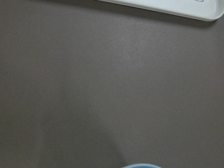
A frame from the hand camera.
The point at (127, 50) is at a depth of 29 cm.
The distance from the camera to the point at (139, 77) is 28 cm.
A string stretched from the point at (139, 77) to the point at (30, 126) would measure 13 cm.
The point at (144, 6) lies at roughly 30 cm from the camera.
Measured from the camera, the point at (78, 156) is 25 cm away.
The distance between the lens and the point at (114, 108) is 27 cm.
